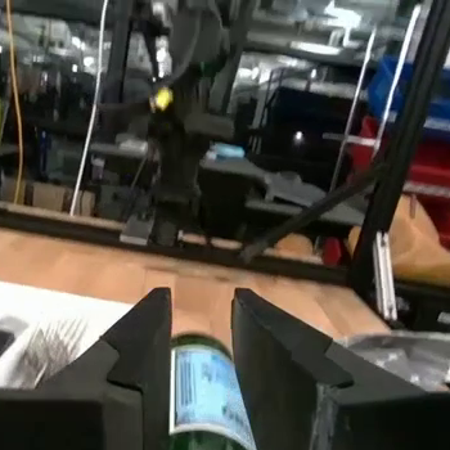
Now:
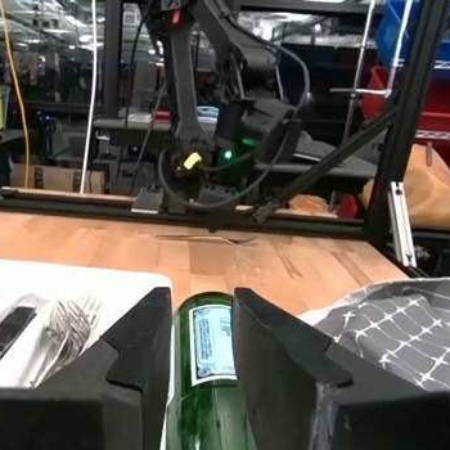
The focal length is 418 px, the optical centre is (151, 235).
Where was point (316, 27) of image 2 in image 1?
[312, 74]
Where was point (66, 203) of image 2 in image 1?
[55, 225]
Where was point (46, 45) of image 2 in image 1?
[50, 64]
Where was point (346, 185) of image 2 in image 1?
[333, 230]
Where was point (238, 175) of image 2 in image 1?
[228, 212]
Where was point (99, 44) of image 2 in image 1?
[103, 68]
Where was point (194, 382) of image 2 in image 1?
[172, 429]
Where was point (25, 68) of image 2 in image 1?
[26, 85]
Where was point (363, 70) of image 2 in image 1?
[354, 119]
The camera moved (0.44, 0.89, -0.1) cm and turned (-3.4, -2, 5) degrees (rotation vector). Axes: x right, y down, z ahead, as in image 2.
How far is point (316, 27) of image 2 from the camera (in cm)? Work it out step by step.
Match in image 1: (312, 74)
Lens distortion: small
Without the rotation = (312, 74) rotated by (3.4, 2, -5) degrees = (317, 28)
Shift in x = 317 - 316 = 1 px, too small to triangulate
Depth ≈ 325.2 cm
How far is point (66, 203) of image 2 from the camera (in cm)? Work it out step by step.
Match in image 1: (55, 225)
Lens distortion: small
Without the rotation = (55, 225) rotated by (3.4, 2, -5) degrees = (68, 208)
Shift in y = 208 - 203 = 5 px, too small to triangulate
Depth ≈ 83.7 cm
